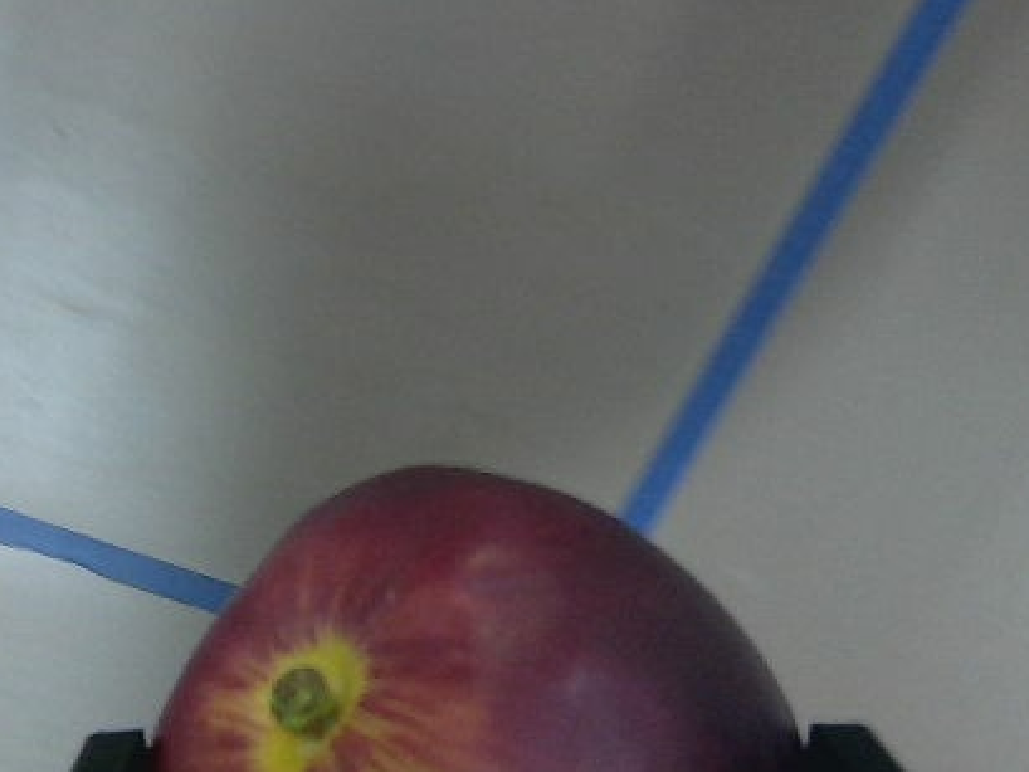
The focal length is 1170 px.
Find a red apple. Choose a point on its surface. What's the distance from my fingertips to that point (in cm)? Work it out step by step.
Where the fingertips would meet: at (472, 759), depth: about 16.0 cm
Red apple: at (466, 720), depth: about 12.2 cm
Forward = object depth - fingertip depth = 12.2 - 16.0 = -3.8 cm
Right of the fingertips: about -0.4 cm
Down from the fingertips: about -1.8 cm
Distance = sqrt(forward^2 + right^2 + down^2) = sqrt((-3.8)^2 + (-0.4)^2 + (-1.8)^2) = 4.2 cm
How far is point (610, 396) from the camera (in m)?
0.282
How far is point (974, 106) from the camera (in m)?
0.258
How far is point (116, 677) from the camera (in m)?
0.309
